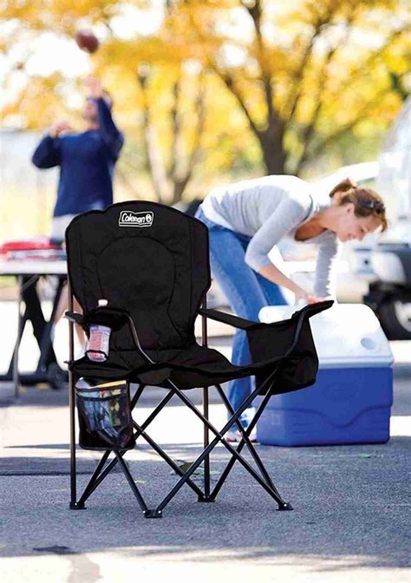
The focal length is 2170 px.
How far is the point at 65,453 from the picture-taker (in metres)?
10.7

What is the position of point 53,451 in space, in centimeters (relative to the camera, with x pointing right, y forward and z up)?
(-76, 1081, -80)

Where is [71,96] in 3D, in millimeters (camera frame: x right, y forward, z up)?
(-2138, 34621, 3110)

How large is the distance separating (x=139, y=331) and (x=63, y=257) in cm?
517

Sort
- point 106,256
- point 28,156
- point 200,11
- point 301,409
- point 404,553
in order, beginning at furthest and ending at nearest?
point 28,156 > point 200,11 > point 301,409 > point 106,256 > point 404,553

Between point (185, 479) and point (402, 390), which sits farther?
point (402, 390)

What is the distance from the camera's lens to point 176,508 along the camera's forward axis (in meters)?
8.39

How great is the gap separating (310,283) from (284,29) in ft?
55.2

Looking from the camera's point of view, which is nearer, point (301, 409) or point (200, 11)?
point (301, 409)

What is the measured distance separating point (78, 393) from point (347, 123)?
2643 centimetres

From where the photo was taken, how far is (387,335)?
1931 cm

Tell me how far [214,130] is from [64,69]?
5.75m

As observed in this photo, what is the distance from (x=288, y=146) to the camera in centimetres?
5403

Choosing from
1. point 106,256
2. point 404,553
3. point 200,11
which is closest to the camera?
point 404,553

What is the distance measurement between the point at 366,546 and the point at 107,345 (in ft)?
4.68

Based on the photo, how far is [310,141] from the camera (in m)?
39.1

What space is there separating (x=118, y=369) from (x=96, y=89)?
7.65 meters

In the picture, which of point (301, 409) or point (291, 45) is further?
point (291, 45)

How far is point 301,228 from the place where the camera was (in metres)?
11.1

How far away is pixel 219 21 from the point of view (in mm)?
30264

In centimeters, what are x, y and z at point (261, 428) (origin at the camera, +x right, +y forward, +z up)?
(29, 1120, -71)

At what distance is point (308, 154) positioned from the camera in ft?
118

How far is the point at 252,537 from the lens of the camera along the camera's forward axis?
7.51m
